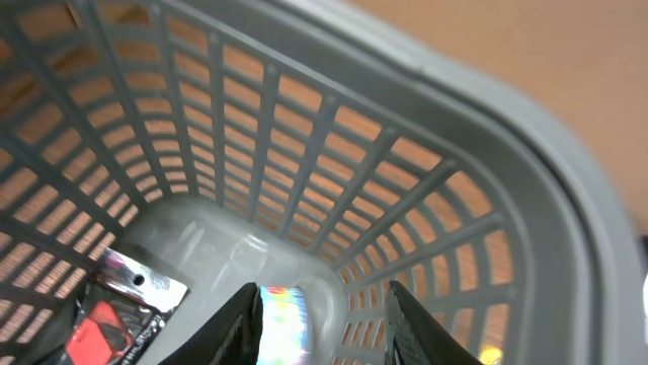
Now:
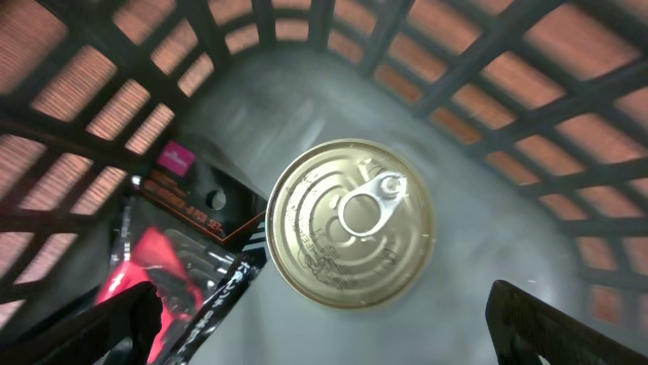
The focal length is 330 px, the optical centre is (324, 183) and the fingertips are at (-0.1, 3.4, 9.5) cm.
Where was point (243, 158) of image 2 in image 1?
[158, 254]
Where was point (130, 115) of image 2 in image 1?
[89, 238]
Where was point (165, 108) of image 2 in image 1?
[111, 234]
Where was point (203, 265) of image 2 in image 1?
[133, 319]
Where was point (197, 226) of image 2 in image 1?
[129, 296]
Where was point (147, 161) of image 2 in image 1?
[99, 263]
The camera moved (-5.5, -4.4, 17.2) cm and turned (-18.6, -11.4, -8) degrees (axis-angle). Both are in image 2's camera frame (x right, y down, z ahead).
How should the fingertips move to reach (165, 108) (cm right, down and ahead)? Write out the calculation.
In image 1: (111, 234)
Lens distortion: small, but the shift is too small to rely on once the turn is undone
Estimated depth ≈ 15.2 cm
Right of the camera = (x - centre x) × depth / focal length = (165 - 324) × 15.2 / 330 = -7.3 cm
Down from the camera = (y - centre y) × depth / focal length = (108 - 183) × 15.2 / 330 = -3.5 cm
From the fingertips = (right, down, depth) - fingertips = (-7.3, -3.5, 15.2) - (-0.1, 3.4, 9.5) = (-7.2, -6.9, 5.7) cm
Between the fingers? no
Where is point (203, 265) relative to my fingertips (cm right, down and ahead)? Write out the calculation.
In image 1: (133, 319)
Lens distortion: small
With the camera's turn undone = (133, 319) rotated by (18.6, 11.4, 8) degrees = (214, 179)
Parallax in y = 179 - 265 = -86 px
Pixels from centre = 179 - 183 = -4 px
Depth = (focal length × move down - pixels from centre × move ahead) / parallax = (330 × (-4.4) - (-4) × 17.2) / (-86) = (-1452 - (-68.8)) / (-86) = -1383.2 / (-86) = 16.1 cm
Right of the camera = (x - centre x) × depth / focal length = (203 - 324) × 16.1 / 330 = -5.9 cm
Down from the camera = (y - centre y) × depth / focal length = (265 - 183) × 16.1 / 330 = 4.0 cm
From the fingertips = (right, down, depth) - fingertips = (-5.9, 4.0, 16.1) - (-0.1, 3.4, 9.5) = (-5.8, 0.6, 6.6) cm
Between the fingers? no
